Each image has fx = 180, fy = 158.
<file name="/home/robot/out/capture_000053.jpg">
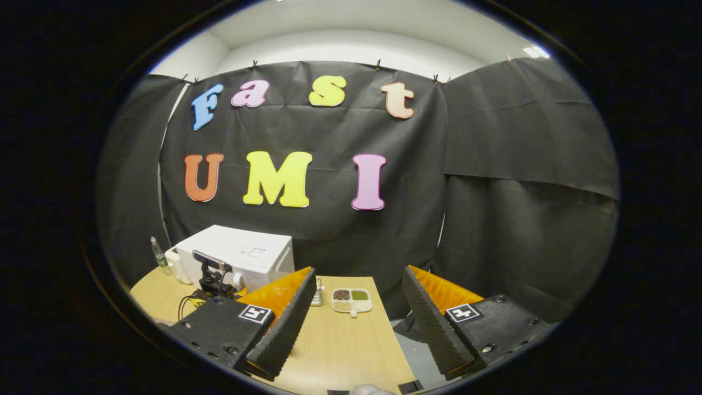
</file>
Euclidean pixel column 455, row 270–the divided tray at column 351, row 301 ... 0.582 m.
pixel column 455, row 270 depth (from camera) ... 0.764 m.
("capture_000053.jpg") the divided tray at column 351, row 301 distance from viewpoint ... 0.605 m.
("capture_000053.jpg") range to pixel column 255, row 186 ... 0.815 m.
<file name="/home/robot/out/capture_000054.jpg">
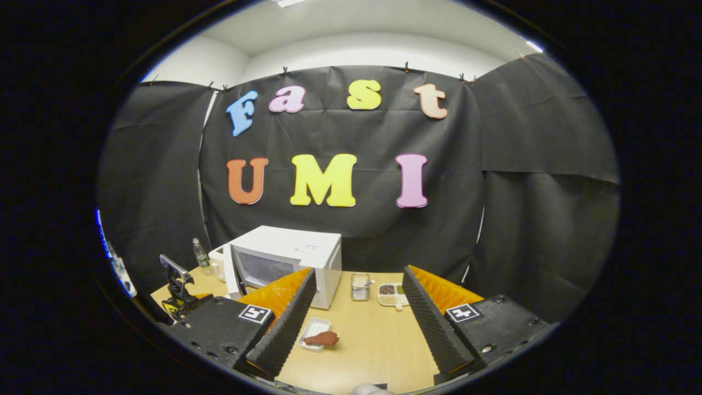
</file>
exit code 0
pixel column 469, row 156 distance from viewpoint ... 0.812 m.
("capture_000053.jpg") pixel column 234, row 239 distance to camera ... 0.581 m.
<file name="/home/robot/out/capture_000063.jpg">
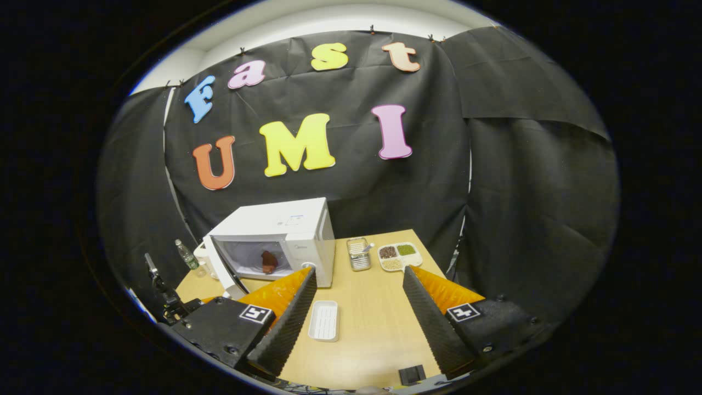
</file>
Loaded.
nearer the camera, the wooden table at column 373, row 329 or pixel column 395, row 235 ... The wooden table at column 373, row 329.
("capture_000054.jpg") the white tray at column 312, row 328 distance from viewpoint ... 0.423 m.
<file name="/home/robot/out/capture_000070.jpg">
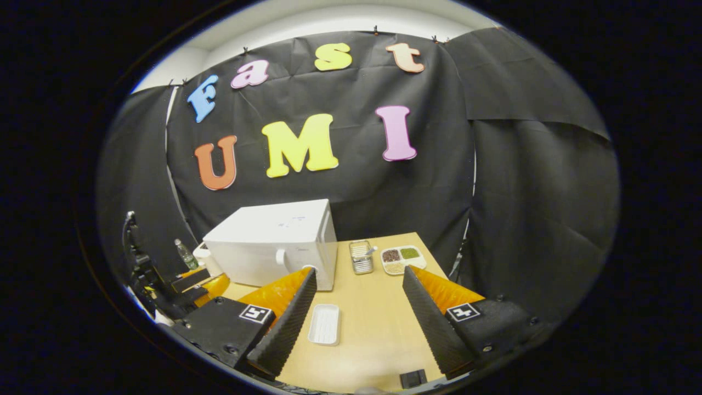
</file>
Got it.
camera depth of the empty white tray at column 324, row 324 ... 0.367 m.
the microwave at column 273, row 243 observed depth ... 0.426 m.
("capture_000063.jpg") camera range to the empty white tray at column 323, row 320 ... 0.385 m.
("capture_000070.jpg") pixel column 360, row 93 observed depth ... 0.718 m.
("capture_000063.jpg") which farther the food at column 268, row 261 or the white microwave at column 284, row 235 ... The food.
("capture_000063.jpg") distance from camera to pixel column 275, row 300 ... 0.085 m.
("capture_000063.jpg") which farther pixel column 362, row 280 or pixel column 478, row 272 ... Pixel column 478, row 272.
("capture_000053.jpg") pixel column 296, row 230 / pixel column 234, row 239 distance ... 0.346 m.
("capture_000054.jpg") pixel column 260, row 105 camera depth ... 0.877 m.
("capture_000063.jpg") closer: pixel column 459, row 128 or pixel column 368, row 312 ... Pixel column 368, row 312.
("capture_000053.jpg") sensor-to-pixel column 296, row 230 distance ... 0.870 m.
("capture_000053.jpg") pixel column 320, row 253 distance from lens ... 0.902 m.
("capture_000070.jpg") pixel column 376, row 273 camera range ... 0.586 m.
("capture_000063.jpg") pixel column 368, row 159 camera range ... 0.830 m.
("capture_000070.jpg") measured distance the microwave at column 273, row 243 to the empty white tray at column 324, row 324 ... 0.294 m.
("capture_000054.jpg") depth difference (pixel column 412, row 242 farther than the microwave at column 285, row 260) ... 0.397 m.
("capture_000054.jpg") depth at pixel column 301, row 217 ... 0.955 m.
